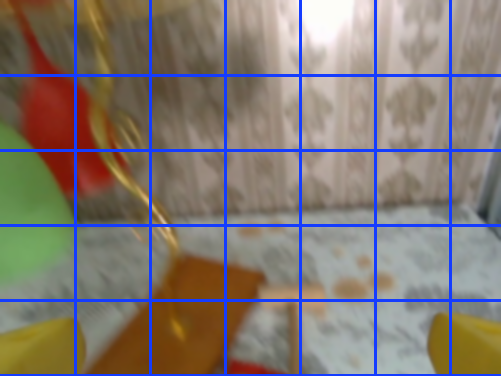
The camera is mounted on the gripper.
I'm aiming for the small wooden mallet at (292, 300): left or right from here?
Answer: right
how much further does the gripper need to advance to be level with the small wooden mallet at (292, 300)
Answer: about 23.1 cm
